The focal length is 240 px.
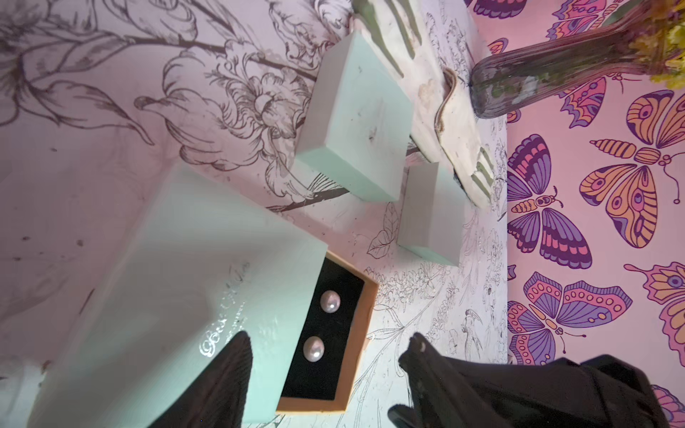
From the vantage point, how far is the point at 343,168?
176 mm

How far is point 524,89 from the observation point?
396 mm

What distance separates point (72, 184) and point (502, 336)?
2.560 feet

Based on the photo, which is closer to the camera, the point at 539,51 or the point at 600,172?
the point at 539,51

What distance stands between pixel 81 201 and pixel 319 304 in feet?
0.441

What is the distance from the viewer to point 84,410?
7.9 cm

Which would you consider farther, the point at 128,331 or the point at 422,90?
the point at 422,90

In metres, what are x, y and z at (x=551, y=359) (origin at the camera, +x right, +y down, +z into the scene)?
(0.538, 0.341, 0.584)

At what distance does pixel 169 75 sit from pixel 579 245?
2.648 ft

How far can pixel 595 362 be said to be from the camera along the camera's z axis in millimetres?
125

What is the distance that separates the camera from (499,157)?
590mm

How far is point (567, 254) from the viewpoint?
57.3 cm

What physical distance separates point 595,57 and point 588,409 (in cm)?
44.6

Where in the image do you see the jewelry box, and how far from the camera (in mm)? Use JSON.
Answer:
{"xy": [177, 296], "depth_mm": 97}

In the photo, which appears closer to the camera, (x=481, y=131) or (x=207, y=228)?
(x=207, y=228)

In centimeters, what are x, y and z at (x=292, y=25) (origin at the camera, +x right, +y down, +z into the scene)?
(-2.9, -13.0, 17.9)

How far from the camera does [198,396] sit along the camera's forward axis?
0.212 feet

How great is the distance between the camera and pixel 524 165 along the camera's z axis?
0.642 m
